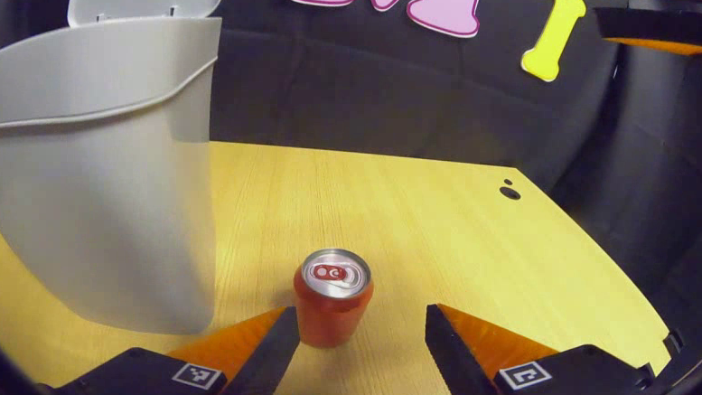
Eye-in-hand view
How far off is the point at (408, 211) from whoever took this picture? Approximately 490 millimetres.
Estimate the camera's range to the point at (152, 195). Approximately 141 millimetres.
How much farther from the camera is the point at (259, 252) than the point at (444, 333)? Approximately 245 millimetres.
